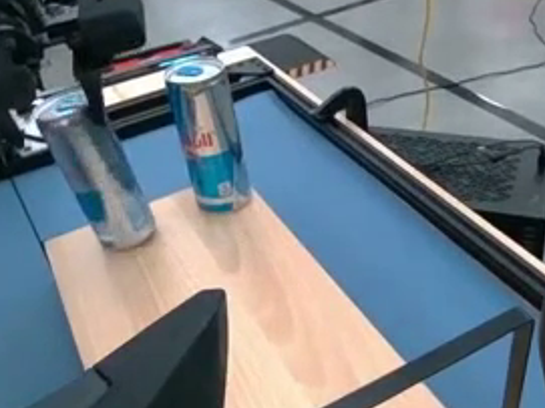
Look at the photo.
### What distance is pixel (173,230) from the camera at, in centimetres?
~61.3 centimetres

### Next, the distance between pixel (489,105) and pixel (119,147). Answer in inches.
~88.4 inches

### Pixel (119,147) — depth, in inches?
~22.1 inches

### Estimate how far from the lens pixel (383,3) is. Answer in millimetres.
~3636 millimetres

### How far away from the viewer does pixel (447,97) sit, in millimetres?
~2664 millimetres

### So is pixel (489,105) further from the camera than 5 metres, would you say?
No

